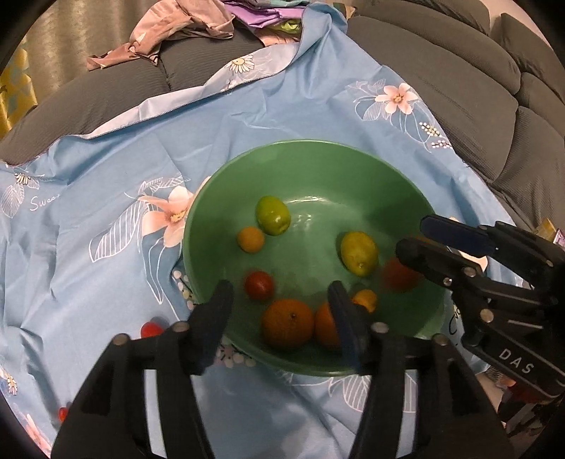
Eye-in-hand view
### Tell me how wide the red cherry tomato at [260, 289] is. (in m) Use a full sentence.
The physical width of the red cherry tomato at [260, 289] comes out to 0.024 m.

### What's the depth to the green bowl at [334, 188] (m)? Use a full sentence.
The distance between the lens and the green bowl at [334, 188] is 0.240 m.

